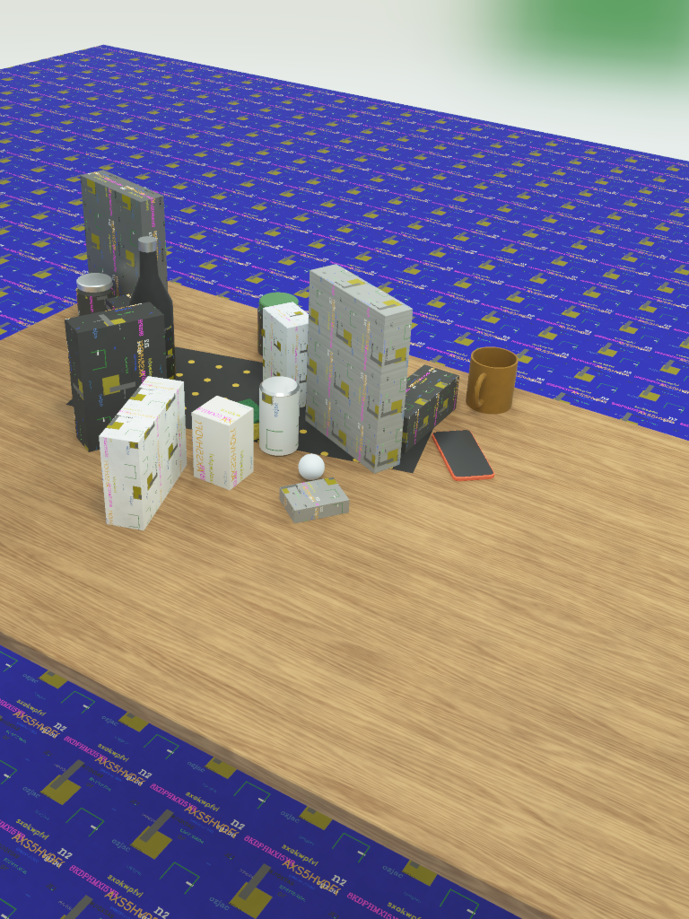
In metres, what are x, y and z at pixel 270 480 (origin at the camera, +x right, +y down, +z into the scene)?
(-0.121, 0.034, 1.791)

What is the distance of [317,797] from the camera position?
1254mm

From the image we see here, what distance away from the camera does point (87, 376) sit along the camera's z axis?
176.6cm

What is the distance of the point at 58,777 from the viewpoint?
219.4cm

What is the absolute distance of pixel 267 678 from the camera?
1.407m

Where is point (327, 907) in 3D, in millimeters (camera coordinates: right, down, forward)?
(-30, 803, 1972)

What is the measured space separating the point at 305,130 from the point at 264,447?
461.3 centimetres

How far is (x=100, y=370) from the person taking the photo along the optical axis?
5.817ft

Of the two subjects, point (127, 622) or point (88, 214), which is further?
point (88, 214)

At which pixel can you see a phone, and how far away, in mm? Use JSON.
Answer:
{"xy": [462, 455], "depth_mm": 1867}

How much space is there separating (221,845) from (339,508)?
30.68 inches

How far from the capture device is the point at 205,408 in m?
1.736

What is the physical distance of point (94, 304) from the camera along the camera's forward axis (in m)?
2.162

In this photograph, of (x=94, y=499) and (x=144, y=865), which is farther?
(x=144, y=865)

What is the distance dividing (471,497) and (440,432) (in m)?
0.193

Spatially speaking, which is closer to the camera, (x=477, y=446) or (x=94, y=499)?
(x=94, y=499)

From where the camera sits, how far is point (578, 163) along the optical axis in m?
5.799

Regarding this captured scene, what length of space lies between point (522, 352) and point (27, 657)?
2.729 meters
